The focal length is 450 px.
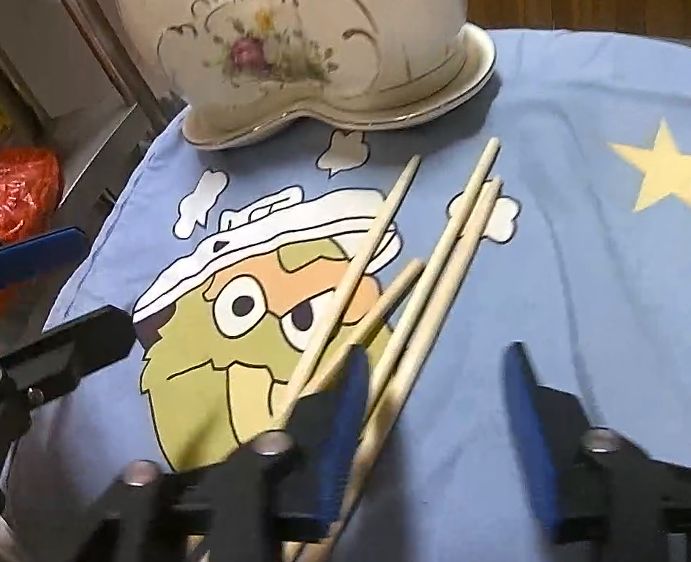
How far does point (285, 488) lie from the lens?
79 millimetres

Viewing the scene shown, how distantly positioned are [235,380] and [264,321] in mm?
27

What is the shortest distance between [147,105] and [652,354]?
57.7cm

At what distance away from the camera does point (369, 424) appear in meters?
0.141

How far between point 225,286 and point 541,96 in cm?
17.1

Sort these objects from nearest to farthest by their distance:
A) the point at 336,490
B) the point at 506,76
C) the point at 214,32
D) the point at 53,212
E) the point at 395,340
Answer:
the point at 336,490, the point at 395,340, the point at 214,32, the point at 506,76, the point at 53,212

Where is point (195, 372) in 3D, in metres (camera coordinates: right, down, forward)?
(-0.064, 0.039, 0.181)

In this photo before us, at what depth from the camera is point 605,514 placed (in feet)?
0.190

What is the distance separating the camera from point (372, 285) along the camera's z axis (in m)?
0.172

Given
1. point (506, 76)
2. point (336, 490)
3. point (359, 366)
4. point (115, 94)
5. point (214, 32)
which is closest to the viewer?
point (336, 490)

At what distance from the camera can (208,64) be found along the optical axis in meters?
0.189

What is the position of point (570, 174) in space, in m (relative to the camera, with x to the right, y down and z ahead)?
(0.090, -0.043, 0.162)

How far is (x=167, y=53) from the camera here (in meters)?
0.182

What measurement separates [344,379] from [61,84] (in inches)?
34.42

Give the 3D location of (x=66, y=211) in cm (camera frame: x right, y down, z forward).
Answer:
(-32.1, -7.0, 43.6)

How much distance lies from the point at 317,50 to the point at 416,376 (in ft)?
0.432

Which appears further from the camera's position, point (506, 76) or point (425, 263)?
point (506, 76)

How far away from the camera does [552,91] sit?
184mm

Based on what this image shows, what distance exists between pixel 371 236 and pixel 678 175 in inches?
5.16

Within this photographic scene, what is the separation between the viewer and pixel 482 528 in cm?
11.2

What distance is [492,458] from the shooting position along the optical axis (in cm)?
12.2

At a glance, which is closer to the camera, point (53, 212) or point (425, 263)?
point (425, 263)

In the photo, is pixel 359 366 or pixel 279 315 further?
pixel 279 315
